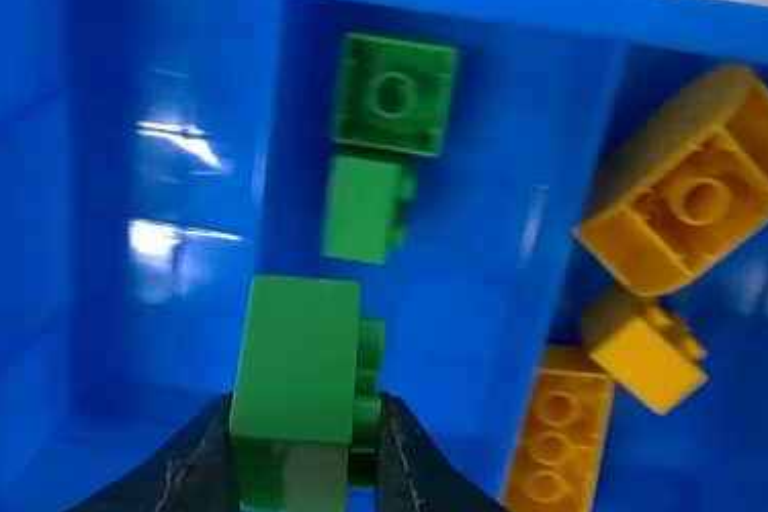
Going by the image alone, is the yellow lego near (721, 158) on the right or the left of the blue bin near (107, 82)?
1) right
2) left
1)
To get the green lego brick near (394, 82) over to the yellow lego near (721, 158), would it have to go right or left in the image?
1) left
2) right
2)
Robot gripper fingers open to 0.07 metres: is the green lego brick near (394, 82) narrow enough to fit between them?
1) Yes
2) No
1)
